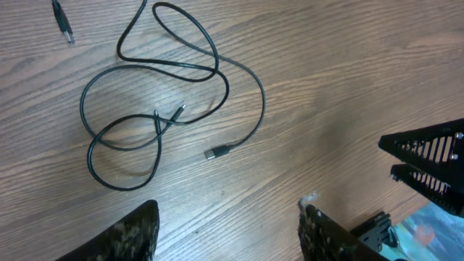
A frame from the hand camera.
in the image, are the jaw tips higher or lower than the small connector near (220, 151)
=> Lower.
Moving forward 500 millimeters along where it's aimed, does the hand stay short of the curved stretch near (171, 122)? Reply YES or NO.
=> NO.
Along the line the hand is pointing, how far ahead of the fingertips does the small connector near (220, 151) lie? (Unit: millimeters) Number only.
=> 270
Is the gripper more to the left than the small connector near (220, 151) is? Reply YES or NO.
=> NO.
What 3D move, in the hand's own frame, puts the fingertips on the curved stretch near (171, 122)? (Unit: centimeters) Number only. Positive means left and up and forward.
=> (9, -7, 26)
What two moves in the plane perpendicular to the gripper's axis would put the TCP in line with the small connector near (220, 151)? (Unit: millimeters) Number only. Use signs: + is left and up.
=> (21, -133)
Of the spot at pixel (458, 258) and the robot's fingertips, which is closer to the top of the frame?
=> The robot's fingertips.
